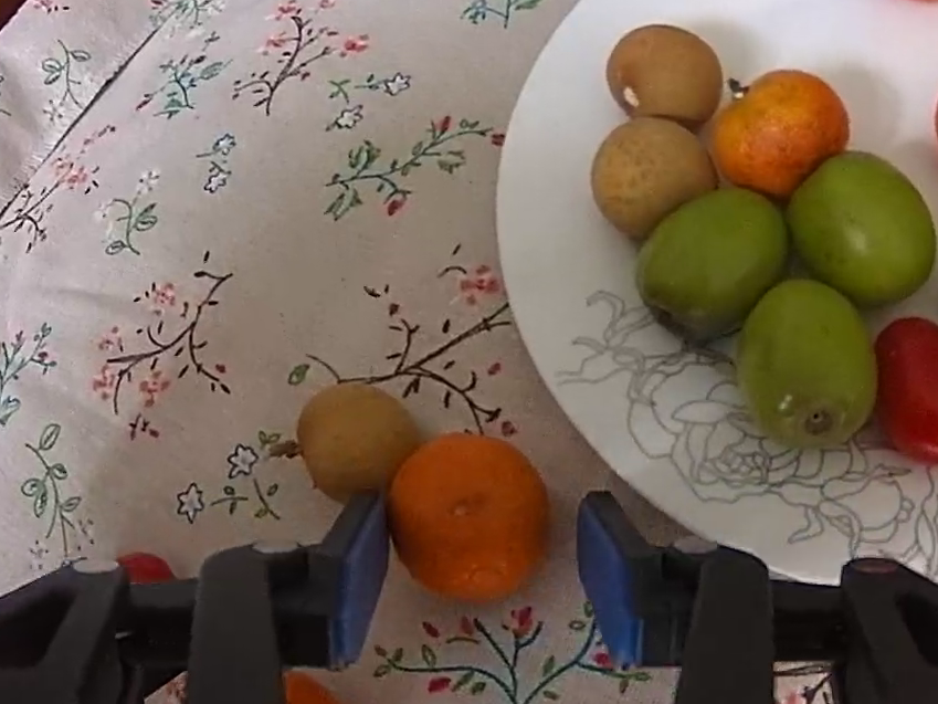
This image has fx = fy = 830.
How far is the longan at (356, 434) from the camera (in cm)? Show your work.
Actual span ≈ 2.6 cm
Endpoints: (317, 488), (386, 393)
Apparent span = sqrt((386 - 317)^2 + (488 - 393)^2) = 117 px
Depth = focal length * actual span / apparent span = 830 * 2.6 / 117 = 18.4 cm
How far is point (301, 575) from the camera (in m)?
0.097
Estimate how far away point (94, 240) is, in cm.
26.6
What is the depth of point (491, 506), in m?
0.137
